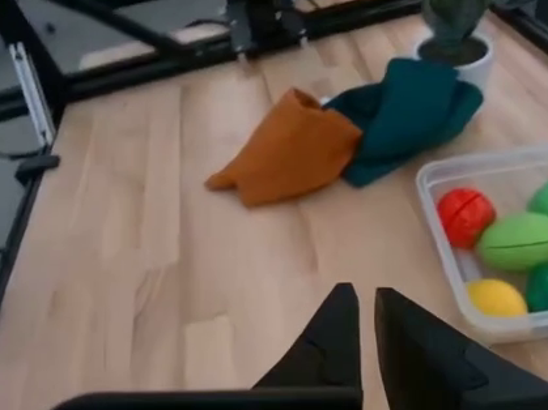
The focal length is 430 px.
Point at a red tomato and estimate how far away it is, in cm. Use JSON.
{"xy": [466, 216], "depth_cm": 36.7}
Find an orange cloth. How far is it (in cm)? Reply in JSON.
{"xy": [289, 156], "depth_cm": 45.4}
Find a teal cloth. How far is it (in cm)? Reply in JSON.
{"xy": [407, 112], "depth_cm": 45.7}
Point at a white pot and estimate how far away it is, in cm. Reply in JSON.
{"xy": [459, 52], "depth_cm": 50.0}
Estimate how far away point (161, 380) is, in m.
0.365
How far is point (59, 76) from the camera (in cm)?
69.6
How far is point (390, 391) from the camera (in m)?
0.089
